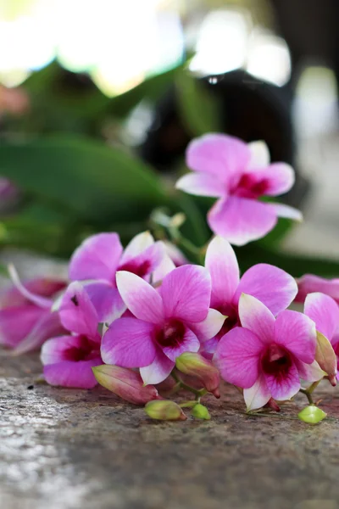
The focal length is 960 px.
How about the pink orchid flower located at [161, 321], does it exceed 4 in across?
no
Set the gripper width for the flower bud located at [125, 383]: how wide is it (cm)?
1.2 cm
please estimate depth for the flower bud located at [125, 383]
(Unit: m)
0.420 m
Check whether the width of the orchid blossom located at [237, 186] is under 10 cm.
yes
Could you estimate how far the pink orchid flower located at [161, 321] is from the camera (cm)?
42.3 cm
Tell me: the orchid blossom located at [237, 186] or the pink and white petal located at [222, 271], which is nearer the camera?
the pink and white petal
